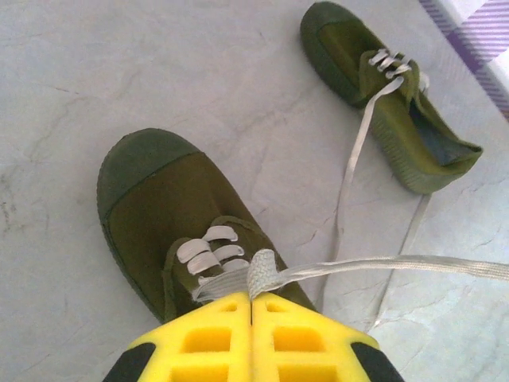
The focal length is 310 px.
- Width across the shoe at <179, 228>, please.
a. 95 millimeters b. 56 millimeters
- a
